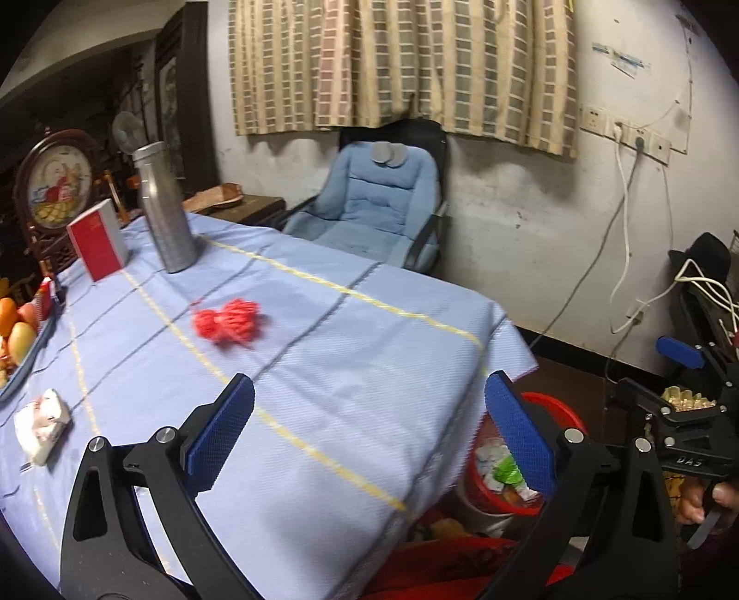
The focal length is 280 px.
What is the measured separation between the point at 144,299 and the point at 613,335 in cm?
147.0

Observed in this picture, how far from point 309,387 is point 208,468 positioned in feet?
0.534

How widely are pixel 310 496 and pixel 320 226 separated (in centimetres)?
102.3

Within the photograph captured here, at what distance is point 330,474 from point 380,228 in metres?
0.957

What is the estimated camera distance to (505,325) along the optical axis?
10.68 inches

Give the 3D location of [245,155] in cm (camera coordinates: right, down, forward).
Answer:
(-73.4, -81.7, 141.1)

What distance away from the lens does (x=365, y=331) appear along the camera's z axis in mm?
268

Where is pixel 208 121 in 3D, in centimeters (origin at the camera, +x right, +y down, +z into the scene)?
(-104.7, -112.1, 136.4)

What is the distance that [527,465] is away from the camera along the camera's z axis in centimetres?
6.6

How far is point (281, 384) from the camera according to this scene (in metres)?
0.227

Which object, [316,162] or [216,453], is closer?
[216,453]

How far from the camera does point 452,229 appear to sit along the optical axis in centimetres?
104.8

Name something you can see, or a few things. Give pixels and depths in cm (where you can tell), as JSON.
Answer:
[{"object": "red-and-white box", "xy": [98, 240]}, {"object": "crumpled white wrapper", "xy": [43, 423]}, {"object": "red crumpled net", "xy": [230, 320]}, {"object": "fruit tray", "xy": [19, 333]}, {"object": "light blue cloth", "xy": [324, 369], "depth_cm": 23.7}, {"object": "steel bottle", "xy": [164, 213], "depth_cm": 33.8}]

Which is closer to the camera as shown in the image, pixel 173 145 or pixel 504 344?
pixel 504 344

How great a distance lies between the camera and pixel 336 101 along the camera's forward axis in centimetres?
81.4

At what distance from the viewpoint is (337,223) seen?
3.590 feet

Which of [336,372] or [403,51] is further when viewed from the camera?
[403,51]

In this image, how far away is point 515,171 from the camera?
2.611 ft
